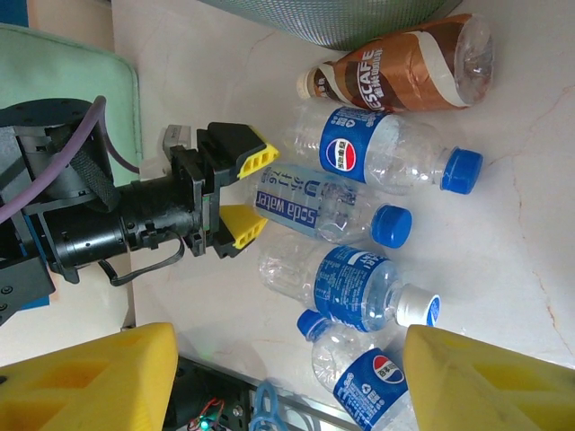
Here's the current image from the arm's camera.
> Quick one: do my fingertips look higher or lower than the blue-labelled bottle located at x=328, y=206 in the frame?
lower
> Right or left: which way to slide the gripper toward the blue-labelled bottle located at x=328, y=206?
right
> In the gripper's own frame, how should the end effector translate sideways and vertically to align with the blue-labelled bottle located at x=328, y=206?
right: 3.2 cm; down: 5.2 cm
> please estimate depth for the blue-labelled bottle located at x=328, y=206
~29.0 cm
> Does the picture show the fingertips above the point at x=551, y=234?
no
